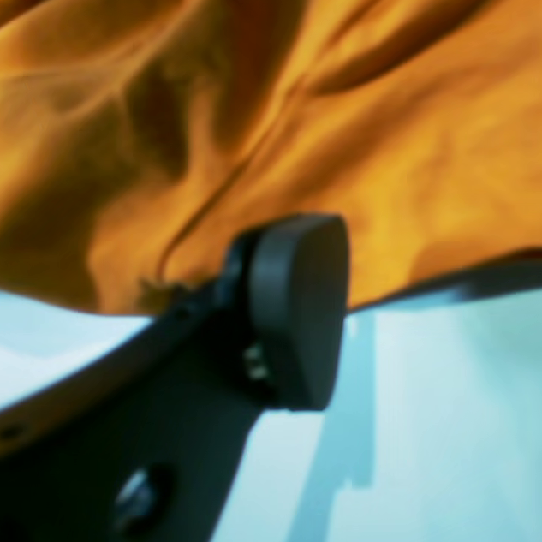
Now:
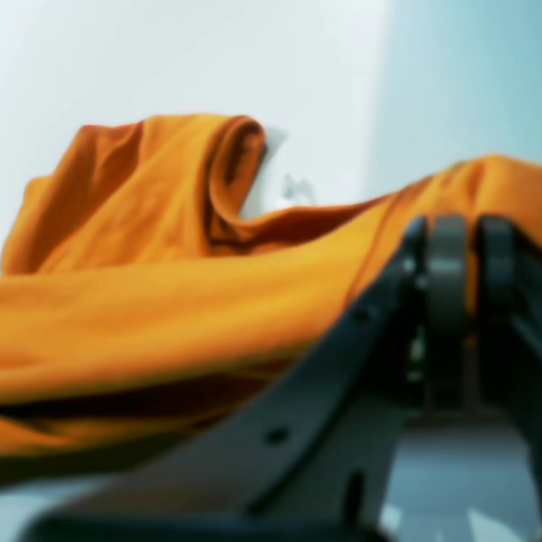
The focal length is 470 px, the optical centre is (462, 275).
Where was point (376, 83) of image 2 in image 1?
out of view
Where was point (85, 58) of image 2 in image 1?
out of view
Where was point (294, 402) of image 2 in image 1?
on the gripper
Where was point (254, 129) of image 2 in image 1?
out of view
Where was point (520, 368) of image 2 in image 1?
on the gripper
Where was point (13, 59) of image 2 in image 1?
out of view
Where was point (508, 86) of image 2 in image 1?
out of view
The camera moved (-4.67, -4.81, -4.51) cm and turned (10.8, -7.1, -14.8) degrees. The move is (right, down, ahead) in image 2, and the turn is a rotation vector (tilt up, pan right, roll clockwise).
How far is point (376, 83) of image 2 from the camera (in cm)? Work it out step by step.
In image 1: out of view, so can't triangulate
Estimated depth ≈ 28.2 cm
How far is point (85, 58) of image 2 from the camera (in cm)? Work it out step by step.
In image 1: out of view, so can't triangulate
Estimated depth ≈ 35.2 cm
